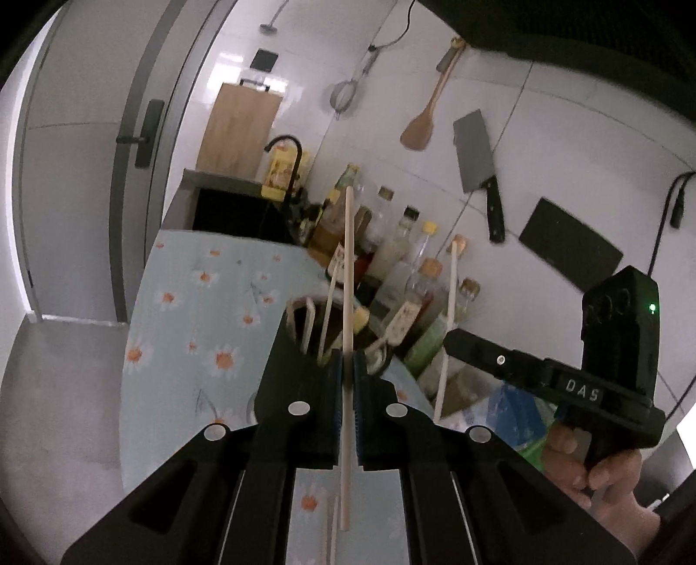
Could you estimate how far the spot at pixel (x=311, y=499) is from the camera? 232 mm
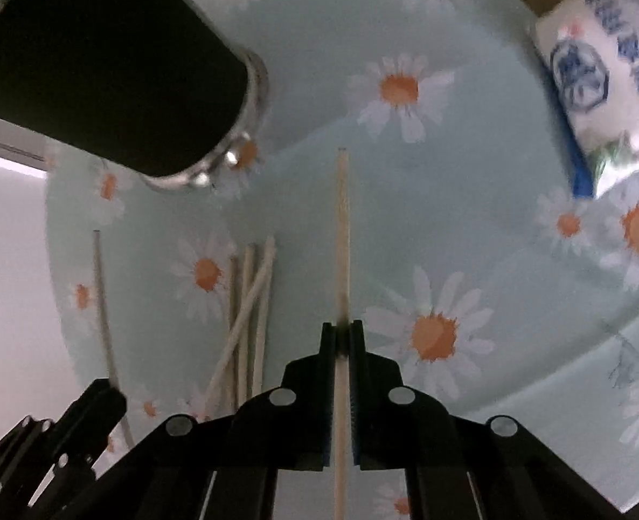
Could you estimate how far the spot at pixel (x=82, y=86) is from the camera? 98 mm
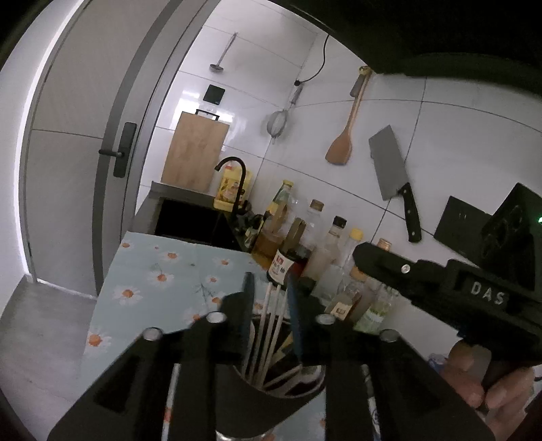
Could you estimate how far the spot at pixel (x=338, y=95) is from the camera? 638 mm
